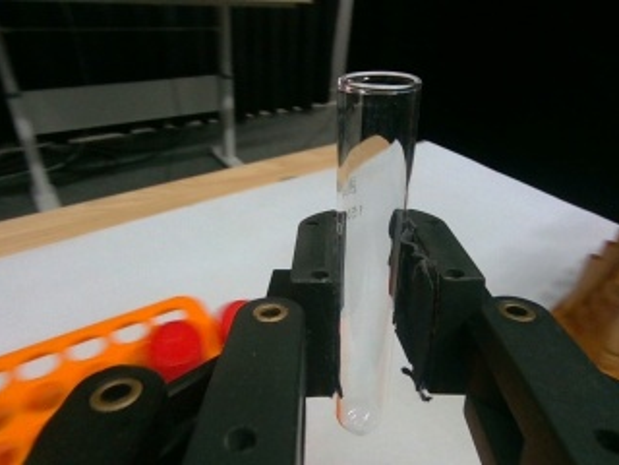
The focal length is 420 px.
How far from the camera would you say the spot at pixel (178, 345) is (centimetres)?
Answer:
23.4 cm
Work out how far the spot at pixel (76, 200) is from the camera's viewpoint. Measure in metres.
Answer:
1.609 m
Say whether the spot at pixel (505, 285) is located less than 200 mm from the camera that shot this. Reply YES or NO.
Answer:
NO
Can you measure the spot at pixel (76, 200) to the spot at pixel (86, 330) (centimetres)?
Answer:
156.9 cm
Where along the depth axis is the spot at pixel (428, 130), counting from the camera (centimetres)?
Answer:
128.3 cm
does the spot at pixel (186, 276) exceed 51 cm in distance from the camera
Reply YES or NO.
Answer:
NO
